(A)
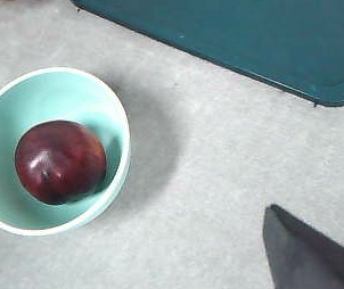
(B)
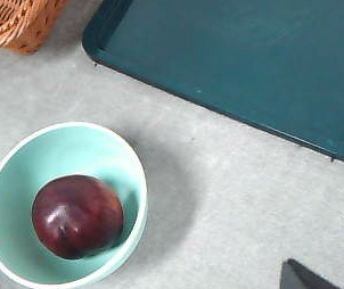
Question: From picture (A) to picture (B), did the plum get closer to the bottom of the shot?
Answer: Yes.

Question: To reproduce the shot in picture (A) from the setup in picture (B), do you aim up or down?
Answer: Down.

